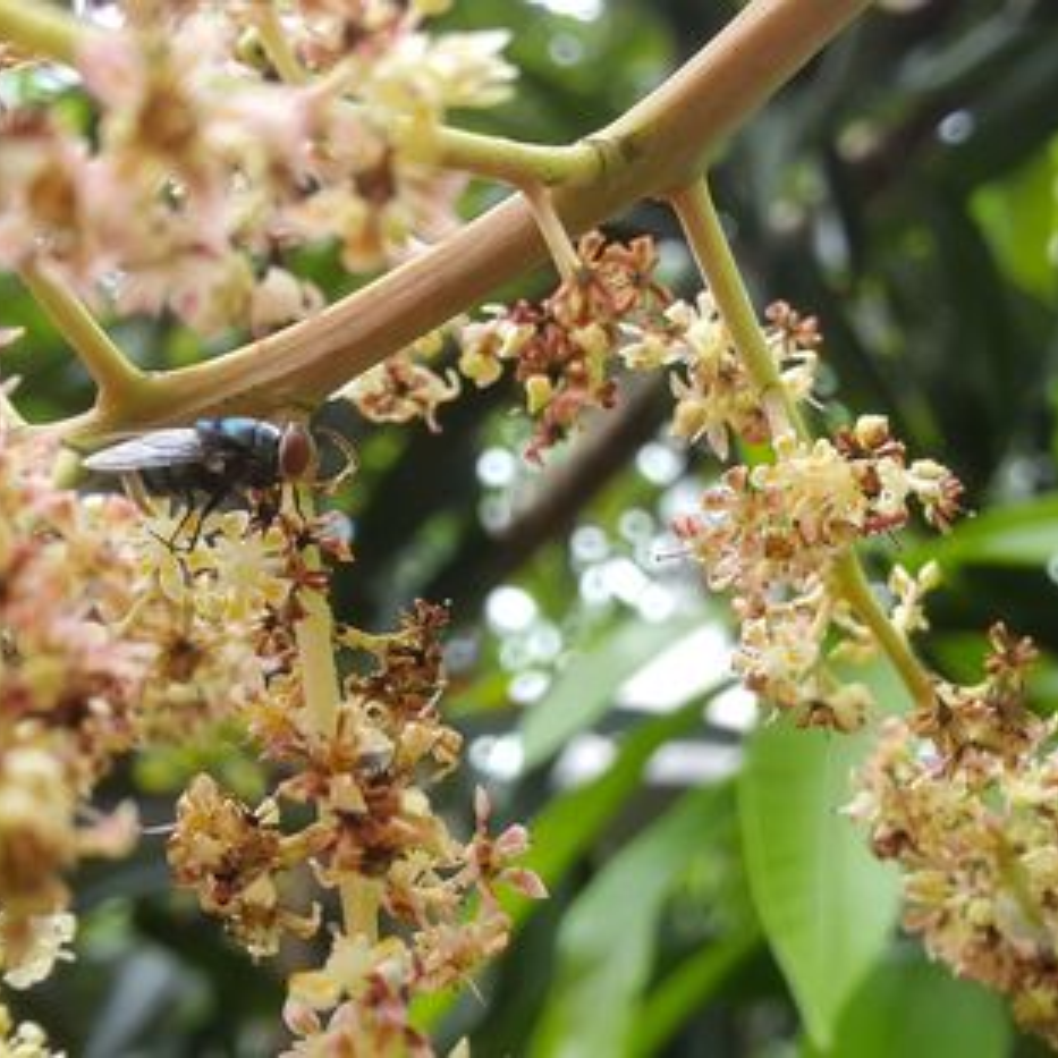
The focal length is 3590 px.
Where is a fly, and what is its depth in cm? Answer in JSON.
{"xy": [212, 464], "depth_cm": 16.7}
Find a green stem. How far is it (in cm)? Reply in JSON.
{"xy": [787, 413], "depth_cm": 17.3}
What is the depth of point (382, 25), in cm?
14.6
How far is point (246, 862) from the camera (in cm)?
16.8
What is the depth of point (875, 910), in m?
0.24
